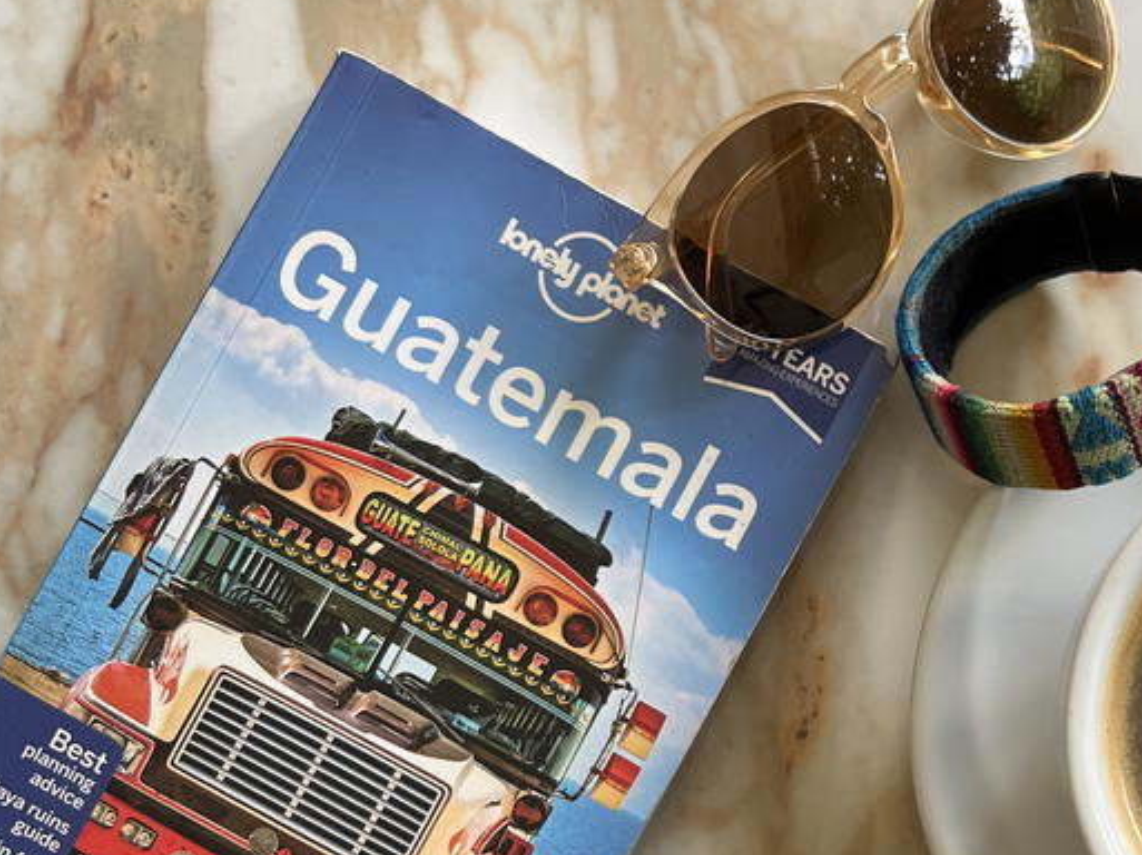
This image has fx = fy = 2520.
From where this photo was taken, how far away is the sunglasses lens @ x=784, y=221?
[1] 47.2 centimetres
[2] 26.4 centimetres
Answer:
1
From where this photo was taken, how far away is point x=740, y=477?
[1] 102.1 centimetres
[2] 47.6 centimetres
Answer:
2
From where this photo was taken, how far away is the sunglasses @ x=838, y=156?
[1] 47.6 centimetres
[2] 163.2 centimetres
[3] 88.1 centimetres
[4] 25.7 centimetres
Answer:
1
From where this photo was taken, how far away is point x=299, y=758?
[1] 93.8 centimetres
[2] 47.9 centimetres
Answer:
2
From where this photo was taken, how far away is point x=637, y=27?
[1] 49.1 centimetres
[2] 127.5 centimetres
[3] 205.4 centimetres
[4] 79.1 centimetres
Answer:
1
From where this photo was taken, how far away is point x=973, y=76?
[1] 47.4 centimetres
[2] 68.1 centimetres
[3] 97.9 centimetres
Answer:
1
